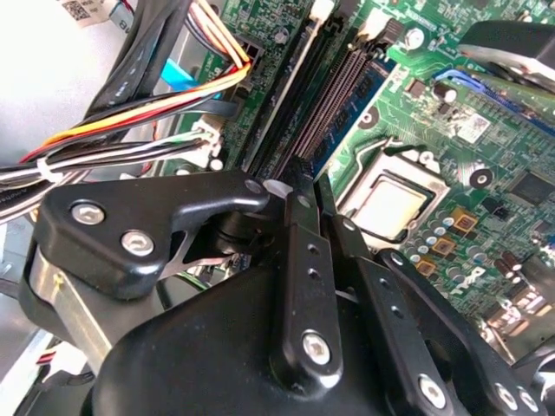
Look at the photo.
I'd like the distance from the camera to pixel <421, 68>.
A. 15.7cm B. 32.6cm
A. 15.7cm
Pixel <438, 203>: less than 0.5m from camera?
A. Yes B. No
A. Yes
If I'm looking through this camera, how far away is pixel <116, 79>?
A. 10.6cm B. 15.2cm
A. 10.6cm
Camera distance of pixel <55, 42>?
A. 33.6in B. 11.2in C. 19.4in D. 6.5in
D. 6.5in
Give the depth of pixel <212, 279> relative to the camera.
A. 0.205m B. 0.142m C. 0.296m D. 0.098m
A. 0.205m
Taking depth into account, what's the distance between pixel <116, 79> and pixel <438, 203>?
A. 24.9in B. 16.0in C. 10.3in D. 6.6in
D. 6.6in
